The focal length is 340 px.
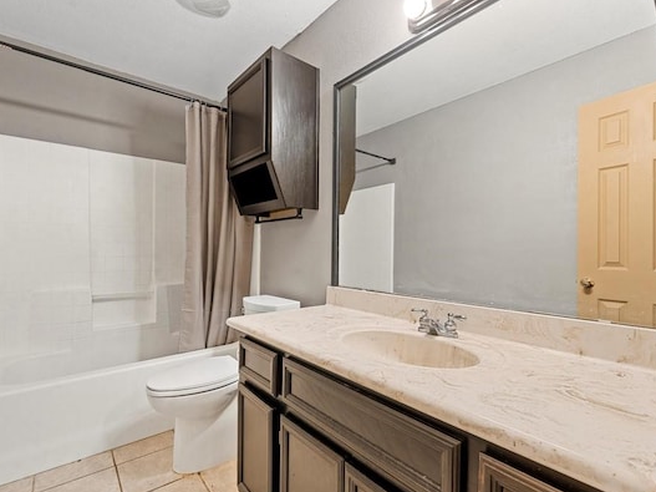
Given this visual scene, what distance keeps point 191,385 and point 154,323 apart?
4.19ft

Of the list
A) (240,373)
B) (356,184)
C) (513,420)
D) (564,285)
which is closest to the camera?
(513,420)

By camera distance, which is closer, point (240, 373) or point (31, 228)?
point (240, 373)

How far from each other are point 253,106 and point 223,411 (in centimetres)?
168

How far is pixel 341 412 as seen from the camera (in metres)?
0.89

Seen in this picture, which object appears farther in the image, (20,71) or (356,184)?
(20,71)

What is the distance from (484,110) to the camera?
1.18 meters

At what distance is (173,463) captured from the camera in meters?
1.72

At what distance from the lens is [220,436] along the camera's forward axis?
1.78m

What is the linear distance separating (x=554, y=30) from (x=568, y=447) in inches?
45.6

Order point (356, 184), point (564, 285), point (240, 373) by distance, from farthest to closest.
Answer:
point (356, 184)
point (240, 373)
point (564, 285)

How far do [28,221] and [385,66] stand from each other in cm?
243

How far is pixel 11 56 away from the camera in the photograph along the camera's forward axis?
2206 millimetres

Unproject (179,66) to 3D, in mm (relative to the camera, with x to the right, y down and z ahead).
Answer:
(-1062, -1288, 2444)

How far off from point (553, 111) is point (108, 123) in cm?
282

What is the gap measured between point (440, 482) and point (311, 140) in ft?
5.40

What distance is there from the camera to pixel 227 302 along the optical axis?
7.80 feet

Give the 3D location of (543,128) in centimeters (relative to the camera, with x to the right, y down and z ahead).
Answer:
(67, -37, 104)

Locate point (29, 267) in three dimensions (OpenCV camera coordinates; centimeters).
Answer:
(-196, 14, 224)

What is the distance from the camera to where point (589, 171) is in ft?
3.07

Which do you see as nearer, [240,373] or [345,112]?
[240,373]

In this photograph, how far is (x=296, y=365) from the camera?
1.06m

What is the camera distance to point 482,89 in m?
1.19
